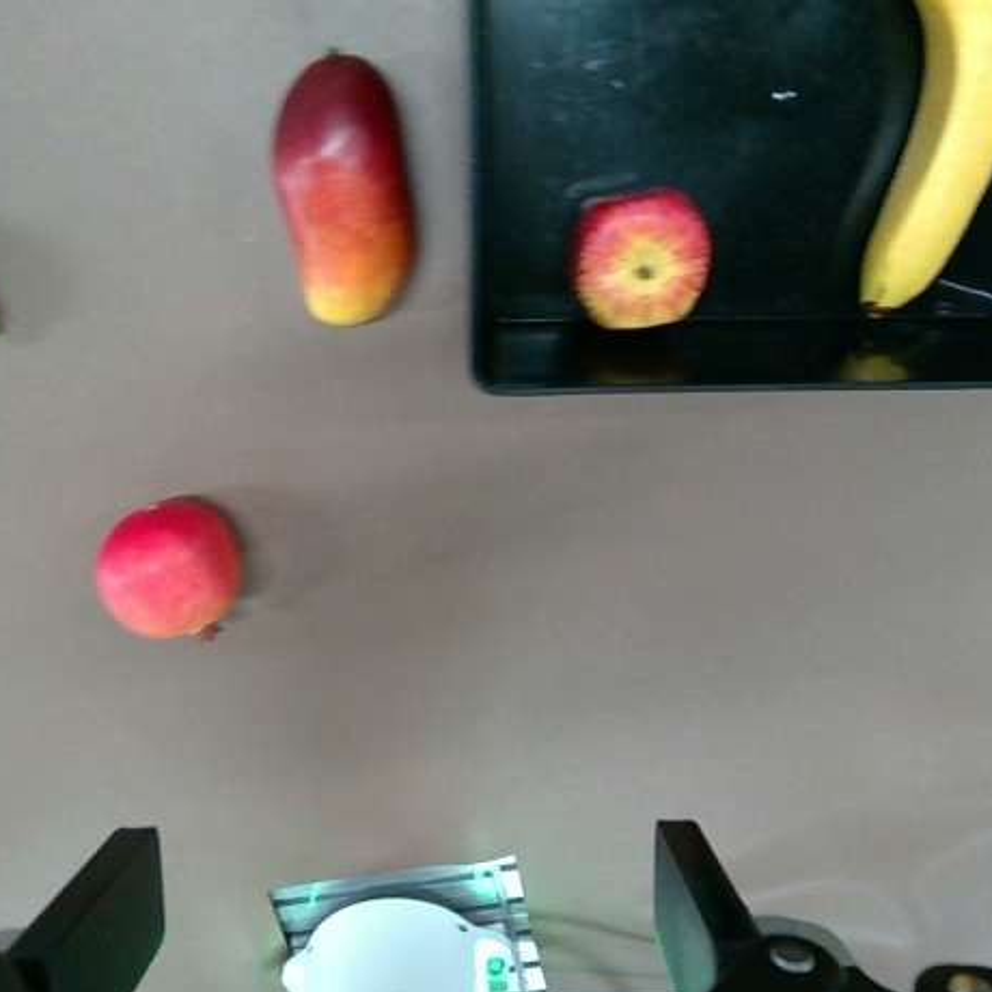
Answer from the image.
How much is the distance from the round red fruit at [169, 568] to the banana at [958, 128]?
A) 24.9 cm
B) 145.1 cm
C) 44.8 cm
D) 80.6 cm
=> C
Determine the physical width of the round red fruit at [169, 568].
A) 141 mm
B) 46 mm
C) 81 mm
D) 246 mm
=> C
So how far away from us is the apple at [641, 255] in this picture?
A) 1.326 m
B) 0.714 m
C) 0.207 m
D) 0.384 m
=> D
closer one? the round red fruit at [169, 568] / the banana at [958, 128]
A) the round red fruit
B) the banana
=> B
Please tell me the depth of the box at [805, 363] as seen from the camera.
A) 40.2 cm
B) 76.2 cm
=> A
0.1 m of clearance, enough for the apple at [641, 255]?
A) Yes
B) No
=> A
